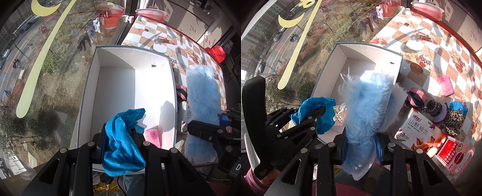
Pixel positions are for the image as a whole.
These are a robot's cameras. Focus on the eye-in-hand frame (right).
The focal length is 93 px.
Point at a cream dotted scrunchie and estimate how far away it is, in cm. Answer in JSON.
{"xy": [339, 114], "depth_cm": 26.2}
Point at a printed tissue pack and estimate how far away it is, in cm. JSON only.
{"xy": [420, 132], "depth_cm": 19.5}
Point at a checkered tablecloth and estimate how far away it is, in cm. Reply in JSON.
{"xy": [429, 49], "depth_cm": 25.6}
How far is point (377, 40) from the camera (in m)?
0.309
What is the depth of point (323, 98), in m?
0.166
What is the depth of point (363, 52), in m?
0.261
